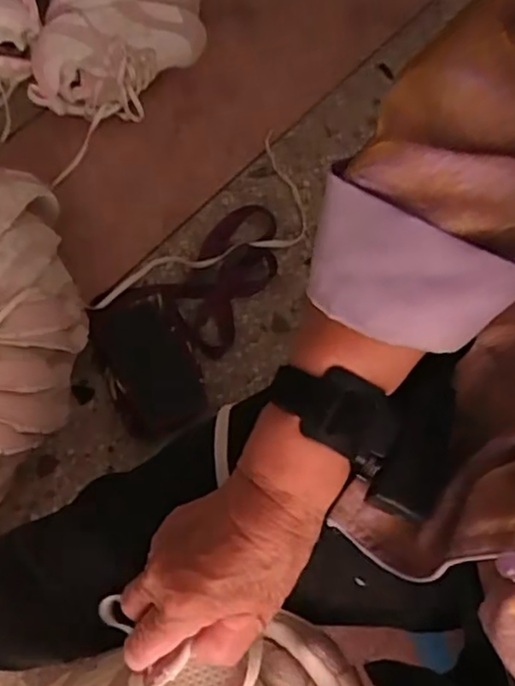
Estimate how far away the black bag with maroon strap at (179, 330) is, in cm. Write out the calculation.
Edges: (91, 353), (276, 221)
True span ≈ 29.4 cm
Span in pixels = √((276 − 91)² + (353 − 221)²) = 227 px
Focal length ≈ 640 px
Depth = focal length × true span / span in pixels = 640 × 29.4 / 227 = 82.9 cm
